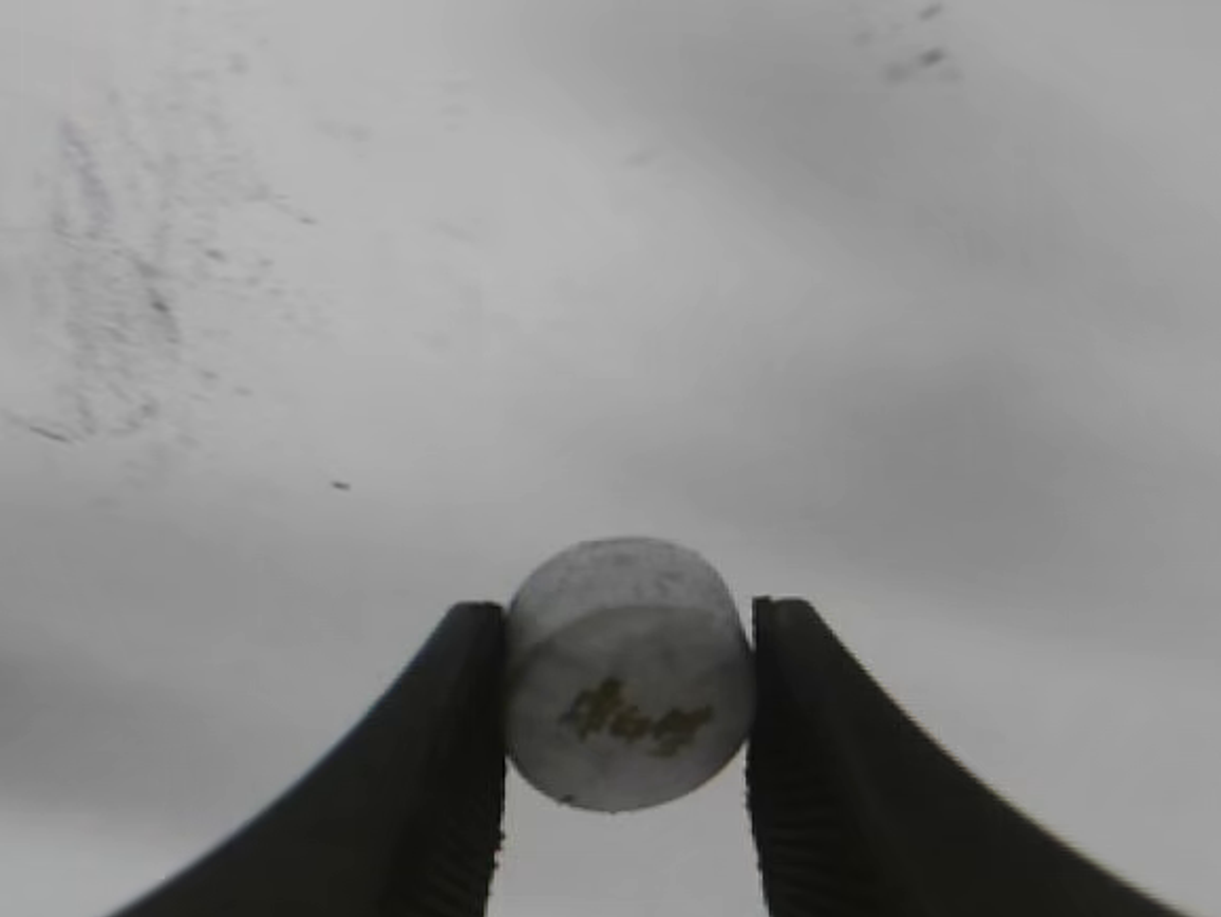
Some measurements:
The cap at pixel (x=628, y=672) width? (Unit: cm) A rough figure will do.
3 cm

